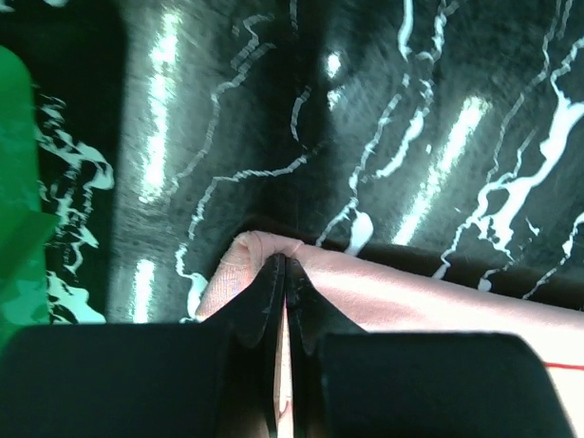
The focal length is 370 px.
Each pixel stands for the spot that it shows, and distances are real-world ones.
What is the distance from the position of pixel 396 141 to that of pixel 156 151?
8.1cm

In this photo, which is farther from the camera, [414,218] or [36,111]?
[414,218]

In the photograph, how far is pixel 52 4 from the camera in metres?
0.098

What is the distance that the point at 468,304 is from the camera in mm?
161

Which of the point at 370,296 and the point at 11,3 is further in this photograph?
the point at 370,296

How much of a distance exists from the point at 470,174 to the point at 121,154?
0.123 metres

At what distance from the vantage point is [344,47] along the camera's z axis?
10.8 cm

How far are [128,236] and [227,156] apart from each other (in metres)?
0.053

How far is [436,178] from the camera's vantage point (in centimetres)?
13.5

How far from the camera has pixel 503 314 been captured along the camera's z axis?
0.164 metres

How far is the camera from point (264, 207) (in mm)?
138

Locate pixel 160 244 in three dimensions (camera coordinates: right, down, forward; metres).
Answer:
(-0.052, 0.010, 0.146)

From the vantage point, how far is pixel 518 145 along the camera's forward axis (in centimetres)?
12.9

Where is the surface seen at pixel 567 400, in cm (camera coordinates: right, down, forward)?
(15.1, 10.0, 20.2)

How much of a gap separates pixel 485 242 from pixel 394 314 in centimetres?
4.9

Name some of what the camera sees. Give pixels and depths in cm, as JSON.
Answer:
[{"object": "pink cloth", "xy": [412, 301], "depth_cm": 15.6}]

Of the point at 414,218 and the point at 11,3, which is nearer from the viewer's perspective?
the point at 11,3

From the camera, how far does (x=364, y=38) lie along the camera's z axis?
10.7cm
